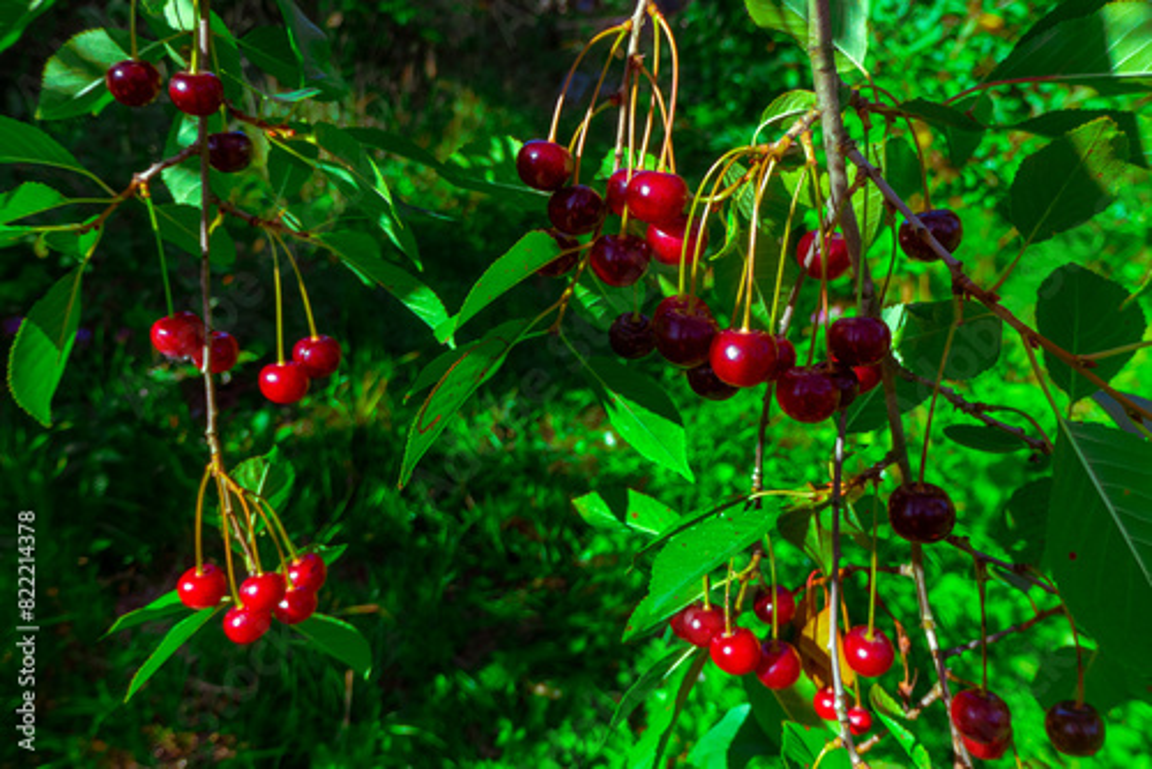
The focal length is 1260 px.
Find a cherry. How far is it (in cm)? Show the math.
Pixel: (683, 330)
Edge pixels: (678, 295), (692, 367)
Span in the image = sqrt((692 - 678)**2 + (367 - 295)**2) = 73 px
Actual span ~ 2.1 cm
Depth = focal length * actual span / span in the image = 1260 * 2.1 / 73 = 36.2 cm
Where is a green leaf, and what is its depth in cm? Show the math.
Pixel: (44, 348)
Edge pixels: (26, 410), (72, 270)
Span in the image = sqrt((72 - 26)**2 + (410 - 270)**2) = 147 px
Actual span ~ 5.2 cm
Depth = focal length * actual span / span in the image = 1260 * 5.2 / 147 = 44.6 cm
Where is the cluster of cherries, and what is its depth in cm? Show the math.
Pixel: (256, 595)
Edge pixels: (183, 602), (319, 590)
Span in the image = sqrt((319 - 183)**2 + (602 - 590)**2) = 137 px
Actual span ~ 5.4 cm
Depth = focal length * actual span / span in the image = 1260 * 5.4 / 137 = 49.7 cm
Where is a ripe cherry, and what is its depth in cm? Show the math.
Pixel: (920, 512)
Edge pixels: (888, 503), (955, 521)
Span in the image = sqrt((955 - 888)**2 + (521 - 503)**2) = 69 px
Actual span ~ 2.0 cm
Depth = focal length * actual span / span in the image = 1260 * 2.0 / 69 = 36.5 cm
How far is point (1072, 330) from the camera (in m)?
0.408
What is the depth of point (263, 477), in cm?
51.0
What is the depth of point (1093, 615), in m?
0.302
